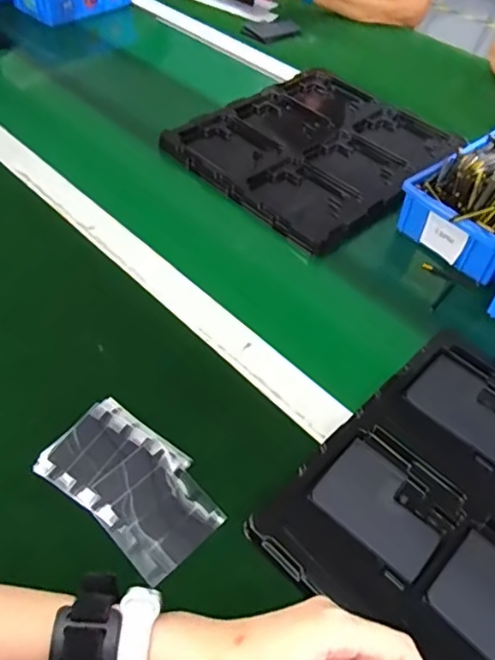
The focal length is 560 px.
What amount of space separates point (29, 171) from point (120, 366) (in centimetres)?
27.2

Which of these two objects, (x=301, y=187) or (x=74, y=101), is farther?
(x=74, y=101)

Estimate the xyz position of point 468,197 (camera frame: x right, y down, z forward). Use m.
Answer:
(0.234, -0.141, 0.599)

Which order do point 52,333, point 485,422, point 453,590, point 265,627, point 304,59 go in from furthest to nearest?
1. point 304,59
2. point 52,333
3. point 485,422
4. point 453,590
5. point 265,627

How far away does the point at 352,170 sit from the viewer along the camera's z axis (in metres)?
0.72

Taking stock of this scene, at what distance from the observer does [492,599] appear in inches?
15.67

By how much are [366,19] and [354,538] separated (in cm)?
98.4

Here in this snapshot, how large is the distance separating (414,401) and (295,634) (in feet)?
0.80

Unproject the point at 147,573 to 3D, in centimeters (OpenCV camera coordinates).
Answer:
(-7.0, 16.9, 39.2)

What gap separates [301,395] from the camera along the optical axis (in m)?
0.50

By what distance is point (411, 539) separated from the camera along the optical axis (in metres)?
0.42

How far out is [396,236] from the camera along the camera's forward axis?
2.181 feet

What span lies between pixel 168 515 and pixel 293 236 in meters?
0.34

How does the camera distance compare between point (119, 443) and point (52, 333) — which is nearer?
point (119, 443)

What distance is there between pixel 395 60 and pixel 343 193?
53.5 centimetres

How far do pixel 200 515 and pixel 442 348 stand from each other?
0.893 ft

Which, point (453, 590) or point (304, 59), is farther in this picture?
point (304, 59)

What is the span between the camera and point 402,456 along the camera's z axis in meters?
0.46

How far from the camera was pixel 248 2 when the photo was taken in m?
1.07

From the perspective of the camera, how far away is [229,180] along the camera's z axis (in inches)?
26.72

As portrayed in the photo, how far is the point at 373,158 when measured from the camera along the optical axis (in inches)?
29.47

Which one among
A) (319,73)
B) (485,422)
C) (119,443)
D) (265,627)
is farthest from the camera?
(319,73)

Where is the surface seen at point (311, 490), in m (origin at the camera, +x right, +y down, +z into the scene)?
(0.048, 0.122, 0.433)
